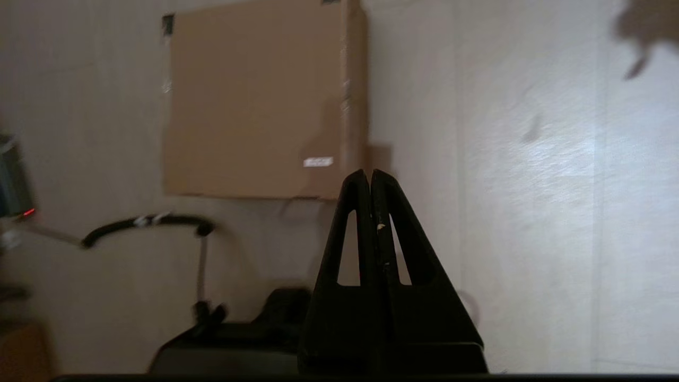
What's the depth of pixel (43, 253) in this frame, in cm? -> approximately 101.2 cm
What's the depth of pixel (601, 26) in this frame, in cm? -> approximately 48.8 cm
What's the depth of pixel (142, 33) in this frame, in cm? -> approximately 74.9 cm
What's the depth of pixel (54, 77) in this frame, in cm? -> approximately 86.2 cm
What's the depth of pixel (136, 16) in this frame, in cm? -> approximately 74.6 cm
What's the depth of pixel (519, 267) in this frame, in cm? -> approximately 57.4 cm
